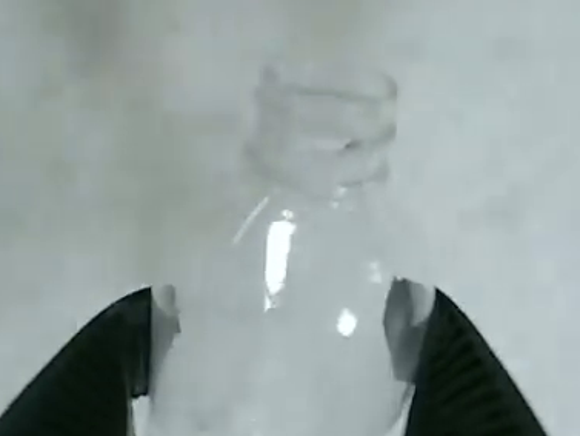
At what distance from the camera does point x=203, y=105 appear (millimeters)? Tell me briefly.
From where the picture was taken, point x=203, y=105 is about 159 millimeters away.
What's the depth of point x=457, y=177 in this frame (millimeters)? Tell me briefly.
In camera coordinates, point x=457, y=177 has a depth of 170 millimeters.
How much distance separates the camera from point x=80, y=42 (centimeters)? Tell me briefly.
The camera sees point x=80, y=42 at a depth of 15.1 centimeters.
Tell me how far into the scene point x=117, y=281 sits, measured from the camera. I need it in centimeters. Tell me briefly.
The camera sees point x=117, y=281 at a depth of 17.5 centimeters.
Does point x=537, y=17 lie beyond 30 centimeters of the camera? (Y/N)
N
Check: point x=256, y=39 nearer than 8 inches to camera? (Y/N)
Y
